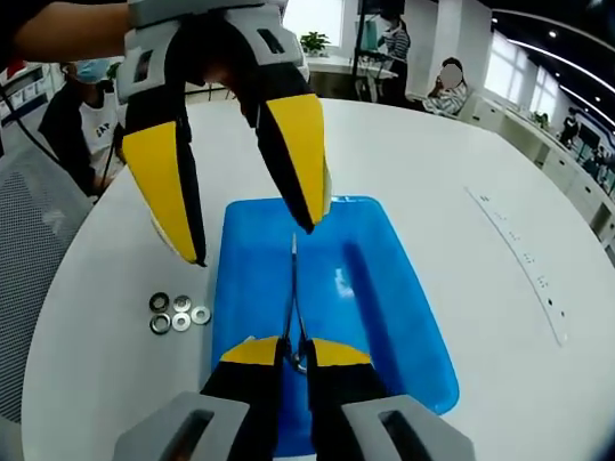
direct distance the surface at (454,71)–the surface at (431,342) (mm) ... 2225
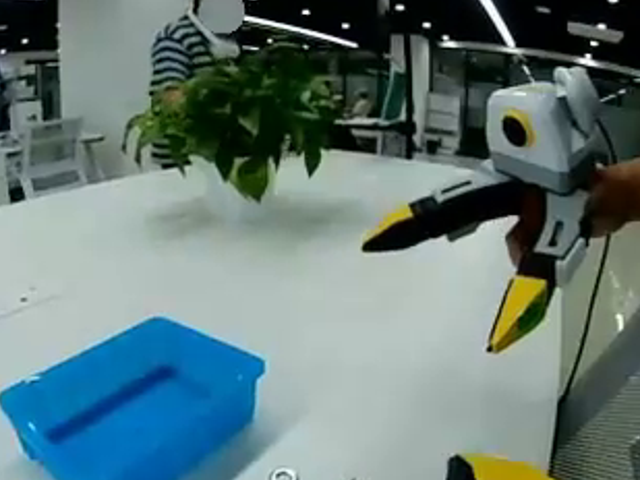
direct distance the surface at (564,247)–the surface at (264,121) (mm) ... 562
